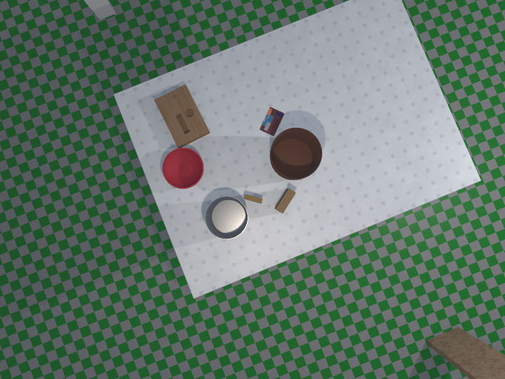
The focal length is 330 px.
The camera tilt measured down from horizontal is 87 degrees.
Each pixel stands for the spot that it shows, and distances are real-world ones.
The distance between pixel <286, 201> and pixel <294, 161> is 14 centimetres.
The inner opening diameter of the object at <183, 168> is 12 centimetres.
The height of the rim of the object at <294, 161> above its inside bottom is 12 centimetres.
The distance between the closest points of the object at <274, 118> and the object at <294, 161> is 3 centimetres.
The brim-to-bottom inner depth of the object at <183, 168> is 4 centimetres.
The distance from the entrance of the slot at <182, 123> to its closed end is 2 centimetres.
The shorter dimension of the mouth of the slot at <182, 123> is 2 centimetres.
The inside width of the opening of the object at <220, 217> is 13 centimetres.
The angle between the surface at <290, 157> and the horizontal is 0 degrees.
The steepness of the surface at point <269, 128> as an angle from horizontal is 0 degrees.
